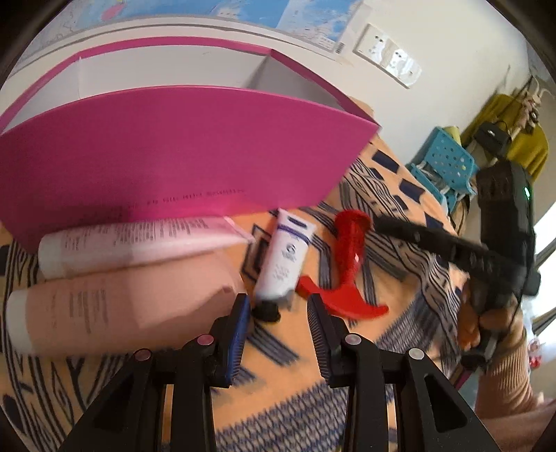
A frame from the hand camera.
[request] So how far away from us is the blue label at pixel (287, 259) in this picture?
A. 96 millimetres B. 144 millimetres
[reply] B
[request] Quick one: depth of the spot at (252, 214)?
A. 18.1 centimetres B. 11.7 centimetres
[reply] A
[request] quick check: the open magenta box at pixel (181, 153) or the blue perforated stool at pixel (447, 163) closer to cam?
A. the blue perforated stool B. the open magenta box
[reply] B
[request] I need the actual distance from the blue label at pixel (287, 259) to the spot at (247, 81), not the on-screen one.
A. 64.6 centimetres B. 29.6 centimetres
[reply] B
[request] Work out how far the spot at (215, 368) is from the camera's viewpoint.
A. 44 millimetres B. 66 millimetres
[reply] B
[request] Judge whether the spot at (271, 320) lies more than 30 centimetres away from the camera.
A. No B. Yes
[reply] A
